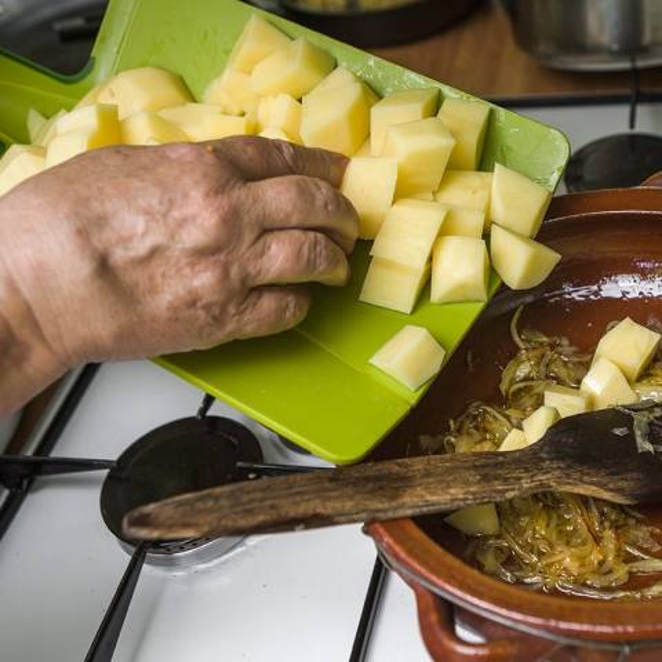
Query: Need to know the nearer one: the diced potato at (x=144, y=91) or the wooden spatula.
Result: The wooden spatula.
Query: How far is the burner cap at (x=175, y=470) from where the picture was taken, in inches?
Result: 30.1 inches.
Query: Estimate depth: the spot at pixel (x=181, y=123). Use inches.
Result: 30.5 inches.
Query: Could you estimate how far the spot at pixel (x=472, y=301) is from the camera, in inches?
Result: 28.1 inches.
Query: Any idea how far the burner cap at (x=175, y=470) is from the wooden spatula at (x=461, y=480), in inches?
Result: 7.7 inches.
Query: Along the viewing direction, how far away is the spot at pixel (x=501, y=385), in inches?
Result: 28.9 inches.
Query: 20 inches: is the spot at pixel (x=408, y=308) farther than that from the camera?
Result: Yes.
